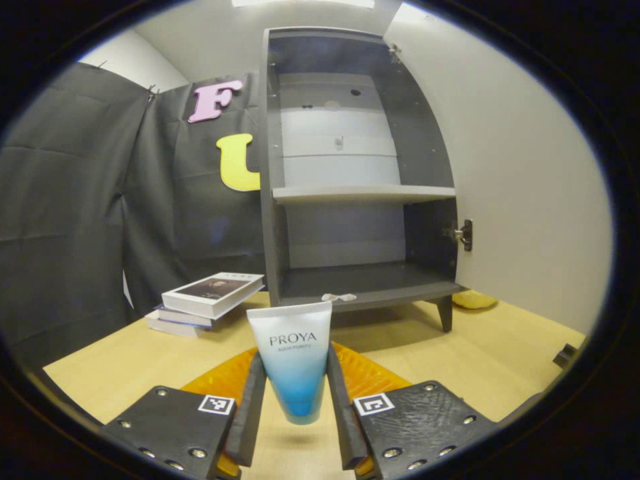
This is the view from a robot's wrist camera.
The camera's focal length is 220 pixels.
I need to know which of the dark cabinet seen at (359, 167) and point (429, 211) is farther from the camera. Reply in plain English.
Depth comparison of the dark cabinet seen at (359, 167) and point (429, 211): the farther is the dark cabinet seen at (359, 167).
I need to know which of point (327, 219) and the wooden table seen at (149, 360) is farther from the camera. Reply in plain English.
Depth comparison of point (327, 219) and the wooden table seen at (149, 360): the farther is point (327, 219).
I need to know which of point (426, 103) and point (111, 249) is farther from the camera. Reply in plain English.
Depth comparison of point (426, 103) and point (111, 249): the farther is point (111, 249).
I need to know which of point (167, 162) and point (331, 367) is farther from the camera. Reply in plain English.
Depth comparison of point (167, 162) and point (331, 367): the farther is point (167, 162).
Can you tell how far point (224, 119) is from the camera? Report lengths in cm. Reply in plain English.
In camera coordinates, point (224, 119) has a depth of 84 centimeters.
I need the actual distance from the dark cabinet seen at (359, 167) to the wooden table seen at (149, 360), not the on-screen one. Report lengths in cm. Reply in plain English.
The distance separating the dark cabinet seen at (359, 167) and the wooden table seen at (149, 360) is roughly 83 centimeters.
